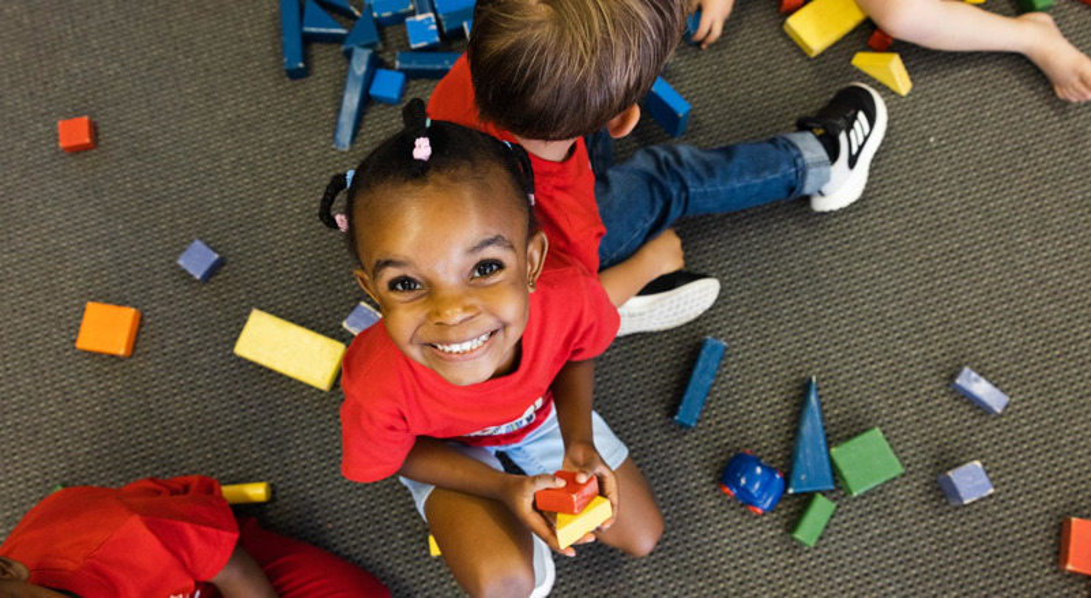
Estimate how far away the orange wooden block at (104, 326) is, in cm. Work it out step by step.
Edges: (80, 324), (137, 334)
Actual span ≈ 8.7 cm
Apparent span = √((137 - 80)² + (334 - 324)²) = 58 px
Focal length ≈ 730 px
Distance = focal length · actual span / apparent span = 730 · 8.7 / 58 = 109.5 cm
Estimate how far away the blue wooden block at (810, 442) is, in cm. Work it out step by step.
Edges: (811, 376), (822, 491)
Actual span ≈ 16.5 cm
Apparent span = √((822 - 811)² + (491 - 376)²) = 116 px
Distance = focal length · actual span / apparent span = 730 · 16.5 / 116 = 103.8 cm
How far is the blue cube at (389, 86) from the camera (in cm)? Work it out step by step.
Edges: (369, 85), (403, 91)
Actual span ≈ 5.5 cm
Apparent span = √((403 - 369)² + (91 - 85)²) = 35 px
Distance = focal length · actual span / apparent span = 730 · 5.5 / 35 = 114.7 cm
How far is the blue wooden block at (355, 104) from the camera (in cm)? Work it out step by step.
Edges: (365, 47), (344, 150)
Actual span ≈ 16.6 cm
Apparent span = √((365 - 344)² + (150 - 47)²) = 105 px
Distance = focal length · actual span / apparent span = 730 · 16.6 / 105 = 115.4 cm
